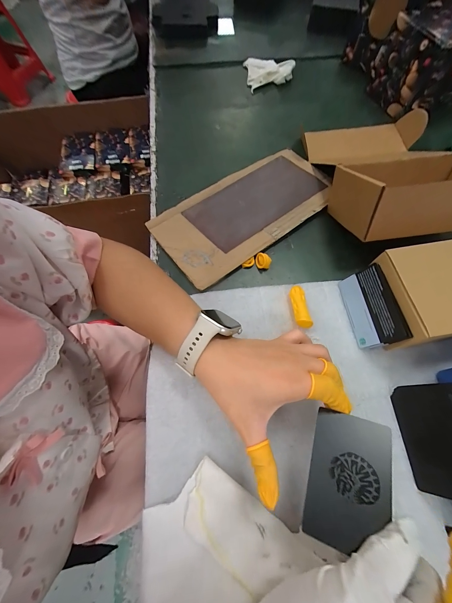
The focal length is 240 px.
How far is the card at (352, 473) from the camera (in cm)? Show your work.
Edge pixels: (361, 418), (341, 553)
Actual size ≈ 10.1 cm
Apparent size = √((361 - 341)² + (553 - 418)²) = 136 px
Distance from the camera = focal length · actual size / apparent size = 240 · 10.1 / 136 = 17.8 cm
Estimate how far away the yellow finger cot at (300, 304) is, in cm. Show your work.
Edge pixels: (293, 285), (305, 328)
Actual size ≈ 5.4 cm
Apparent size = √((305 - 293)² + (328 - 285)²) = 45 px
Distance from the camera = focal length · actual size / apparent size = 240 · 5.4 / 45 = 28.8 cm
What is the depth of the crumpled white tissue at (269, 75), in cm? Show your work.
Edge pixels: (242, 65), (295, 65)
Actual size ≈ 10.5 cm
Apparent size = 295 - 242 = 53 px
Distance from the camera = focal length · actual size / apparent size = 240 · 10.5 / 53 = 47.5 cm
